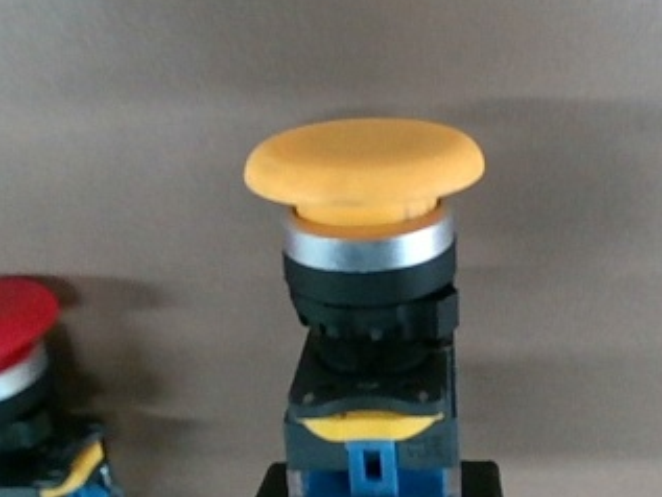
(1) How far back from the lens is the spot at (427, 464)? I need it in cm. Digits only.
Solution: 13.9
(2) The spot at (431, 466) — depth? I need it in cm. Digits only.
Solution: 13.9
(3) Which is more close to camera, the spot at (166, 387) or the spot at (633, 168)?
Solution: spot at (633, 168)
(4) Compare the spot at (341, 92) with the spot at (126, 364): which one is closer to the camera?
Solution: spot at (341, 92)
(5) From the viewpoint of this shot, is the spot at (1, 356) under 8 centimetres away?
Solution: no
